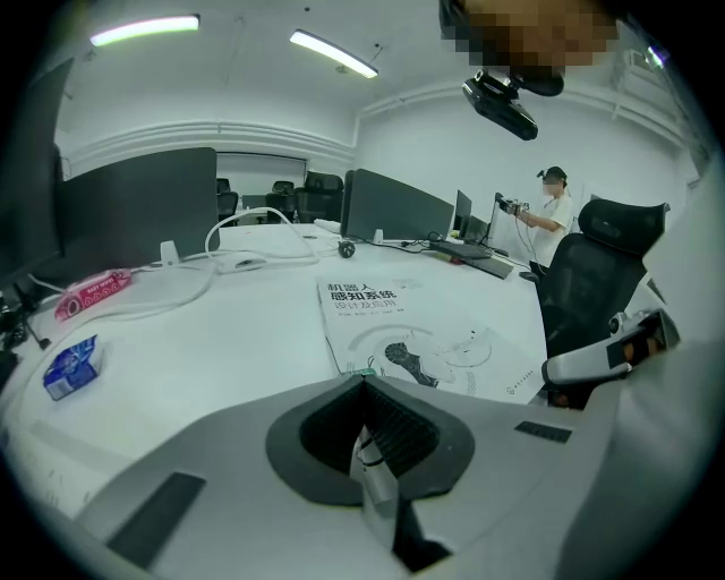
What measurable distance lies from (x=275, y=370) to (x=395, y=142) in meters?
3.476

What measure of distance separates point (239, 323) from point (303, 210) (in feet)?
4.307

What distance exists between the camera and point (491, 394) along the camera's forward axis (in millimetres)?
114

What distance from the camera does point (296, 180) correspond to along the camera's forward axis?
2.975 metres

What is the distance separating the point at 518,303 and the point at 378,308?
1.223 ft

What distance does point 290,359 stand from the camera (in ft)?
0.455

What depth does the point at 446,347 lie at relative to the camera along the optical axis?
0.166m

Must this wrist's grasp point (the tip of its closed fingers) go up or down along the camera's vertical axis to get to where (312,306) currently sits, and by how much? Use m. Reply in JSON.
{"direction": "up", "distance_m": 0.035}

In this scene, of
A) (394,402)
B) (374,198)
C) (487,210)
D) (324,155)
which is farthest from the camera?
(324,155)

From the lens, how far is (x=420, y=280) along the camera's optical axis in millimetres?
359

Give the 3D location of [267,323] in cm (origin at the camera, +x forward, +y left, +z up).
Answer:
(17.5, 10.4, -3.5)

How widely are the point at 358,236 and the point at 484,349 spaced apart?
0.530 metres

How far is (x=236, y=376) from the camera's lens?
112 mm

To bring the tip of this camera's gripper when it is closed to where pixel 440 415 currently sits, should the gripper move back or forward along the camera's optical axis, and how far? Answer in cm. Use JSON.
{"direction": "back", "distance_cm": 5.4}

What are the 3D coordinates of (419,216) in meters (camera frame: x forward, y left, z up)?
(0.763, -0.281, 0.363)

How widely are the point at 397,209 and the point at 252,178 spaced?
10.782ft

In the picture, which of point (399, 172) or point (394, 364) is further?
point (399, 172)

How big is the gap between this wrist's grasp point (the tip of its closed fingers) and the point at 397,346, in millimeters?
58

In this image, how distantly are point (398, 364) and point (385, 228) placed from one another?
0.613 m

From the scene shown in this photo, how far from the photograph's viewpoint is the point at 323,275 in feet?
1.014

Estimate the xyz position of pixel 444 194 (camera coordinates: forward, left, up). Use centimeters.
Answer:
(206.4, -116.0, 136.9)

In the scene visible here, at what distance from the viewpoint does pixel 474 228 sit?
1.301 meters

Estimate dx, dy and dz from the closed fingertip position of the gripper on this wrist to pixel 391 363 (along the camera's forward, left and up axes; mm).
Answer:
(32, -18, -9)

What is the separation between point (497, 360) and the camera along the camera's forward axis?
5.96 inches

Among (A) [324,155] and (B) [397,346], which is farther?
(A) [324,155]

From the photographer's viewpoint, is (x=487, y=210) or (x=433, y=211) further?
(x=487, y=210)

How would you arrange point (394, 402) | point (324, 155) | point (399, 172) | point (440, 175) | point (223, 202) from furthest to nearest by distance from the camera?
point (324, 155) > point (399, 172) > point (440, 175) > point (223, 202) > point (394, 402)
